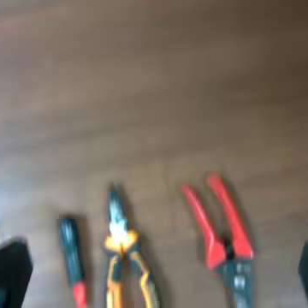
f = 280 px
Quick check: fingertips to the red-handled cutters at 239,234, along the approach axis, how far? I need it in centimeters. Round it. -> 17 cm
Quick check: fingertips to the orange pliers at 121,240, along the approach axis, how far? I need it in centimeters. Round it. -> 16 cm
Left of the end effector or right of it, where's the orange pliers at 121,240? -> left
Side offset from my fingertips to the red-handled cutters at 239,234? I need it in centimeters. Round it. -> 8 cm to the right
